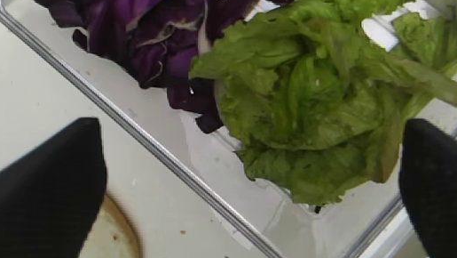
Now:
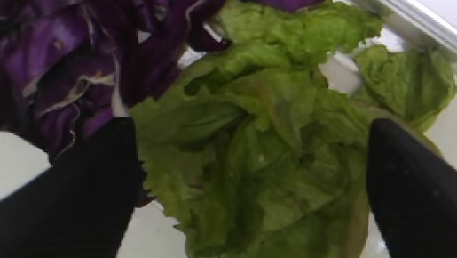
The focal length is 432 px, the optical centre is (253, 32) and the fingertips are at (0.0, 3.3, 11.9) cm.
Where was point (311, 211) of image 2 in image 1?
[353, 135]
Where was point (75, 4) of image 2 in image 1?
out of view
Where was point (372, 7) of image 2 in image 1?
out of view
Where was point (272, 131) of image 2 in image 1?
[328, 59]
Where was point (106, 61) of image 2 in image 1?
[190, 11]
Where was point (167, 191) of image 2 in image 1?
[232, 118]
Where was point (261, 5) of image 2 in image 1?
out of view
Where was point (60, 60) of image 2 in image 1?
[158, 3]
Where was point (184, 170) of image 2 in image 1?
[251, 97]
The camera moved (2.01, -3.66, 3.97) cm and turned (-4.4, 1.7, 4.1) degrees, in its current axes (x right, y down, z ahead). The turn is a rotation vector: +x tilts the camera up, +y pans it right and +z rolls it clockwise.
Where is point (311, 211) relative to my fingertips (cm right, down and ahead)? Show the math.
Match in image 1: (353, 135)
Lens distortion: small
With the camera's turn undone = (353, 135) rotated by (4.4, -1.7, -4.1) degrees = (344, 93)
Shift in y = 93 - 211 = -118 px
Pixels from centre = 93 - 32 = 61 px
Depth = (focal length · move down - pixels from centre · move ahead) / shift = (432 · (-3.66) - 61 · 3.97) / (-118) = (-1581.12 - 242.17) / (-118) = -1823.29 / (-118) = 15.5 cm
Right of the camera = (x - centre x) · depth / focal length = (311 - 253) · 15.5 / 432 = 2.1 cm
Down from the camera = (y - centre y) · depth / focal length = (211 - 32) · 15.5 / 432 = 6.4 cm
From the fingertips = (right, down, depth) - fingertips = (2.1, 6.4, 15.5) - (0.0, 3.3, 11.9) = (2.1, 3.1, 3.6) cm
Between the fingers? no
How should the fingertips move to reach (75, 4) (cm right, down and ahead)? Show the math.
Match in image 1: out of view, so can't triangulate
Estimated depth ≈ 15.4 cm
Right of the camera = (x - centre x) · depth / focal length = (75 - 253) · 15.4 / 432 = -6.3 cm
Down from the camera = (y - centre y) · depth / focal length = (4 - 32) · 15.4 / 432 = -1.0 cm
From the fingertips = (right, down, depth) - fingertips = (-6.3, -1.0, 15.4) - (0.0, 3.3, 11.9) = (-6.3, -4.3, 3.5) cm
Between the fingers? no
